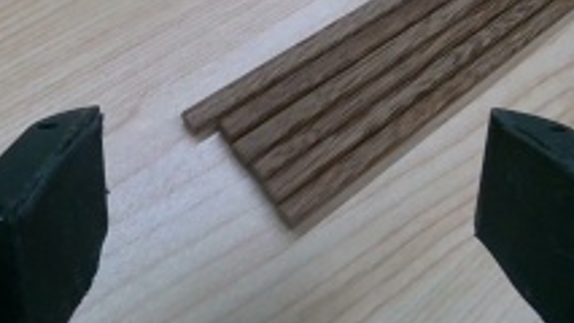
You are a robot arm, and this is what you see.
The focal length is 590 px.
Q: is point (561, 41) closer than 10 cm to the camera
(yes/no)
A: no
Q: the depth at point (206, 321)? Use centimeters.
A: ~14.3 cm
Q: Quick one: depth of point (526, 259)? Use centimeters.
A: ~9.1 cm
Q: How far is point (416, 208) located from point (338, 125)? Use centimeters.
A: ~3.0 cm
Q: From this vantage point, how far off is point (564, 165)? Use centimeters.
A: ~8.2 cm
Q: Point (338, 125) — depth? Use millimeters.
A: ~165 mm
